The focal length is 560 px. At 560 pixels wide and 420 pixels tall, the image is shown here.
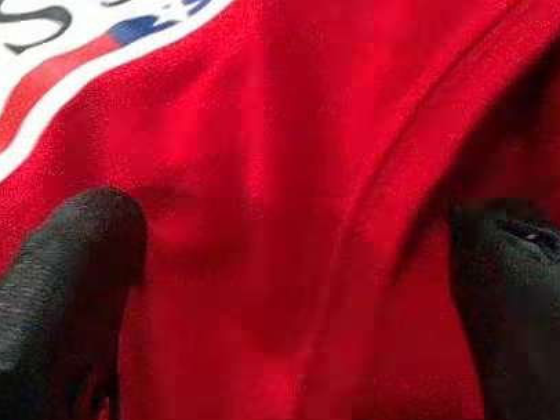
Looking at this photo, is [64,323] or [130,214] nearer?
[64,323]

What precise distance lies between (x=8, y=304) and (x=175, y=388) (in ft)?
0.15

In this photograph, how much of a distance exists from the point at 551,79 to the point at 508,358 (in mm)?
43

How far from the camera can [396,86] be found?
93 millimetres

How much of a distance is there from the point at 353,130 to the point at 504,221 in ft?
0.09

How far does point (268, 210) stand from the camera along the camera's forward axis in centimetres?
9.9

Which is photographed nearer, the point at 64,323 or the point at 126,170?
the point at 64,323

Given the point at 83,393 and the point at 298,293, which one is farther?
the point at 298,293

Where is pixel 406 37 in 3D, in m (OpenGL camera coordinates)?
(0.021, 0.028, -0.093)

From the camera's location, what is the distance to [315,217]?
97 millimetres

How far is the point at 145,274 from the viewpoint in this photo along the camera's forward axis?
107mm

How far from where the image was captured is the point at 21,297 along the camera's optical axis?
6.4 cm

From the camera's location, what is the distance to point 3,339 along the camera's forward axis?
59 mm

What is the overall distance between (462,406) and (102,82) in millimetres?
90

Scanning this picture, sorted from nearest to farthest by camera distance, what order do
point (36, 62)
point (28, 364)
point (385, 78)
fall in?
point (28, 364), point (385, 78), point (36, 62)

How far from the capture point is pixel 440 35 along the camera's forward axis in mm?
90

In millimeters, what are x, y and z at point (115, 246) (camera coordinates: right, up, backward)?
(-27, -6, -90)

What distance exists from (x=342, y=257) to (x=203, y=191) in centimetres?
2.9

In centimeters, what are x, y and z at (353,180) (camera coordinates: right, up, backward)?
(1.2, 0.5, -9.5)

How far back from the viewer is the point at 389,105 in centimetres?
9.3

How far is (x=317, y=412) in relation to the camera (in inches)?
3.86

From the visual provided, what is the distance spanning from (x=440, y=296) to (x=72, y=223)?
62 millimetres

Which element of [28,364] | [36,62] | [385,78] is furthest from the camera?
[36,62]
